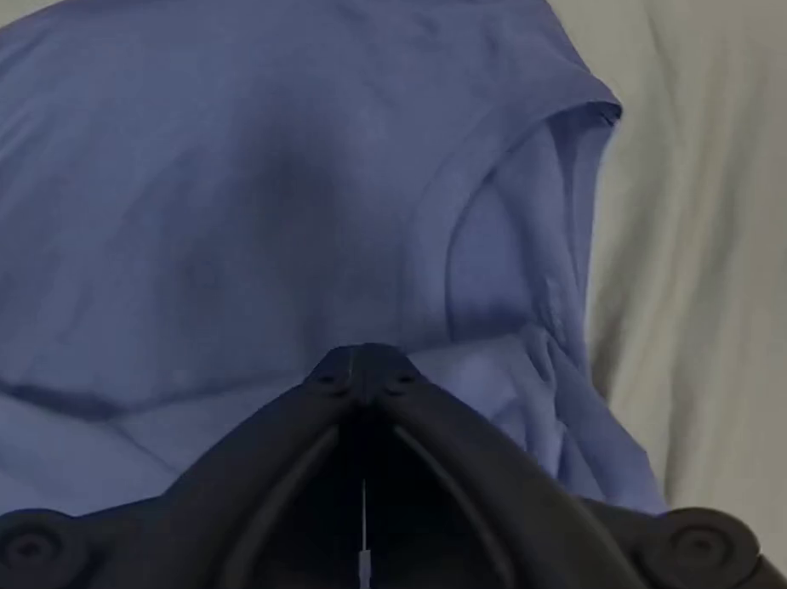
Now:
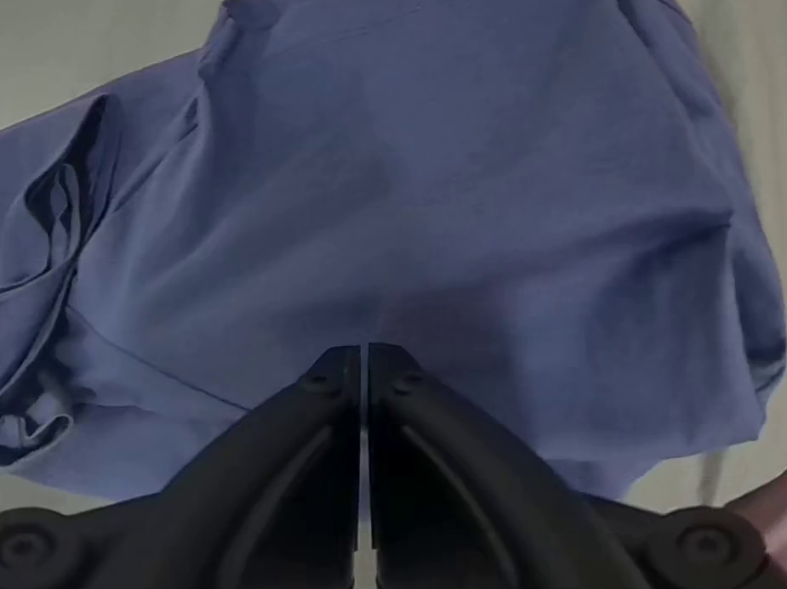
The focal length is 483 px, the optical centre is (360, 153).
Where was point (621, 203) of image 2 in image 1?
hidden
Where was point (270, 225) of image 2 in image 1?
hidden
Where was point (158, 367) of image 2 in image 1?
hidden
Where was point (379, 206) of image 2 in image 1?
hidden
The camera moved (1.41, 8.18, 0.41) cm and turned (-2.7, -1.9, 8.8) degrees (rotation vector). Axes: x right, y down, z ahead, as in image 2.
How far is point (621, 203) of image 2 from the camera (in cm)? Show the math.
Same point in image 1: hidden, so can't triangulate
Estimated depth: about 11.2 cm
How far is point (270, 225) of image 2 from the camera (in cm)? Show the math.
Same point in image 1: hidden, so can't triangulate
Estimated depth: about 15.5 cm
